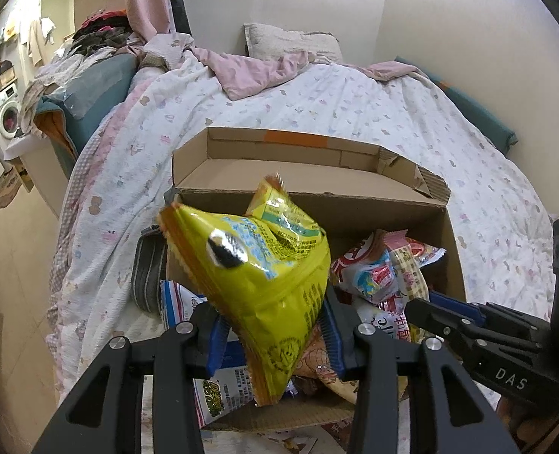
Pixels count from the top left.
### The yellow chip bag at pixel (269, 282) and the point at (240, 49): which one is nearer to the camera?
The yellow chip bag at pixel (269, 282)

### camera distance: the point at (404, 276) less than the point at (419, 101)?
Yes

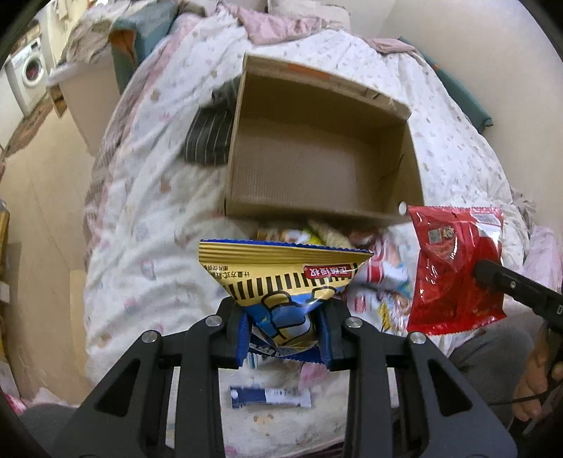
### The point at (389, 144) and the dark striped cloth at pixel (208, 137): which one is nearer to the camera?
The dark striped cloth at pixel (208, 137)

### camera distance: the point at (275, 289) less than the point at (208, 237)?
Yes

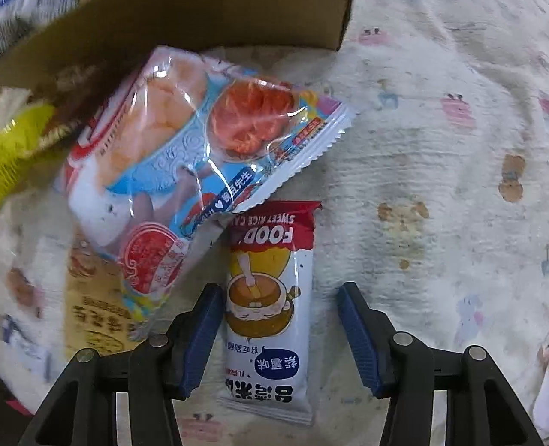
### The point at (429, 34) and the rice cake packet at pixel (268, 314): which one is nearer to the camera?
The rice cake packet at pixel (268, 314)

### camera distance: the point at (446, 180) less than the point at (270, 73)?
Yes

